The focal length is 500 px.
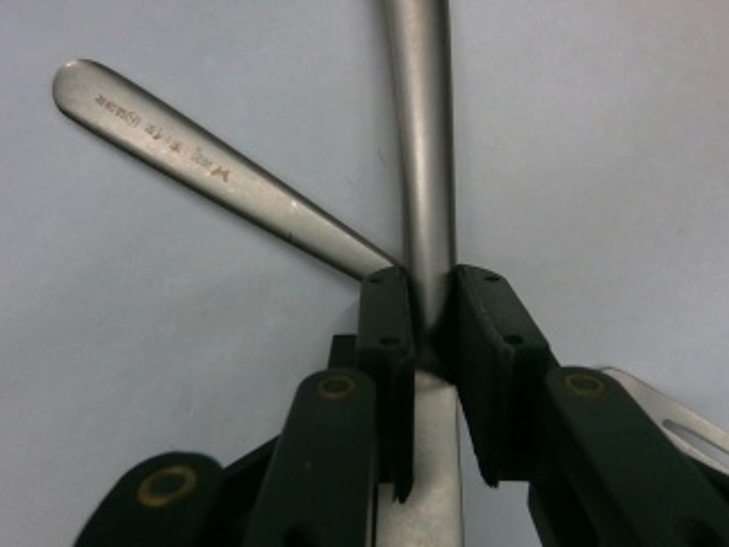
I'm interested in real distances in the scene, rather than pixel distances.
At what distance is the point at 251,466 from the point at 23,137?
0.279ft

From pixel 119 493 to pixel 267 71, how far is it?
0.087 metres

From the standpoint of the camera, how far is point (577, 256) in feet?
0.393

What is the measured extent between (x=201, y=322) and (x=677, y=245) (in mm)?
119

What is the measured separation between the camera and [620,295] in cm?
12.2

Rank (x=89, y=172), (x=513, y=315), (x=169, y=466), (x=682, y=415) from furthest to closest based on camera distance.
(x=682, y=415), (x=89, y=172), (x=513, y=315), (x=169, y=466)

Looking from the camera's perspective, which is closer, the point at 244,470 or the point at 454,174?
the point at 244,470

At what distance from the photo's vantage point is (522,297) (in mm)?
119

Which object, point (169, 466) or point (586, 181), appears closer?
point (169, 466)

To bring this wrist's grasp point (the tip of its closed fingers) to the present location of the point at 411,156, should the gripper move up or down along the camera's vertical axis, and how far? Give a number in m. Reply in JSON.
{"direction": "up", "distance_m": 0.030}

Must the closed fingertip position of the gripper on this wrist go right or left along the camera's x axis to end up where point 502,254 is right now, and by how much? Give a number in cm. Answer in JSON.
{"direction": "right", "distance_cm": 1.8}

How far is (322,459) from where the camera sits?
0.054m

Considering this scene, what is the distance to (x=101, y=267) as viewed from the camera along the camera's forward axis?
0.349 feet

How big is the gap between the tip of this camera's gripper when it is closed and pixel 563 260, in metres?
0.036

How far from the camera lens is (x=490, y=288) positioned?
0.288ft

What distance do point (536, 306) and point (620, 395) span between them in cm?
5.7

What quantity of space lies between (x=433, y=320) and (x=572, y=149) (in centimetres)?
6.0

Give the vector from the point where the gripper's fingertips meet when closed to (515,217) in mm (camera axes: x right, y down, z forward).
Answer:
(21, -21, 4)

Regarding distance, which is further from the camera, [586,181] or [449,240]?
[586,181]

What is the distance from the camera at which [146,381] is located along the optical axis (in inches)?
4.29

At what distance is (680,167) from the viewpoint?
12.2cm

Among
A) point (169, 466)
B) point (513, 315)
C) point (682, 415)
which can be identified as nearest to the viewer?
point (169, 466)

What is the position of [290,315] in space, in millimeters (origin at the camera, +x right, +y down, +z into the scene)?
(-16, 9, 112)

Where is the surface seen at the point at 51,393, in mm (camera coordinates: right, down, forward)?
(-66, 25, 107)

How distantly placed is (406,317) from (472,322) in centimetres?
1.2

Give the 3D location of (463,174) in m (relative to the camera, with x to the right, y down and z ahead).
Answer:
(0.023, -0.023, 0.115)

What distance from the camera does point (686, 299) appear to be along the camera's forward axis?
125 millimetres
